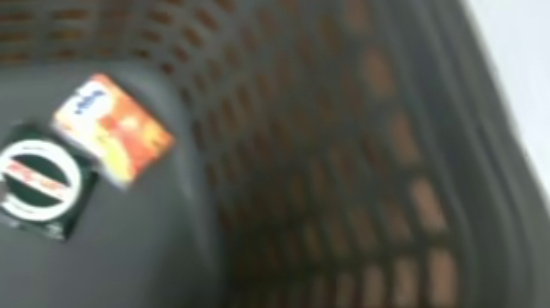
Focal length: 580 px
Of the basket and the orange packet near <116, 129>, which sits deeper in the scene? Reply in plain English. Probably the orange packet.
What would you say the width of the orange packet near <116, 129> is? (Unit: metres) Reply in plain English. Probably around 0.077 m.
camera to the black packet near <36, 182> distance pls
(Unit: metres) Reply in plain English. I'd say 0.400 m.
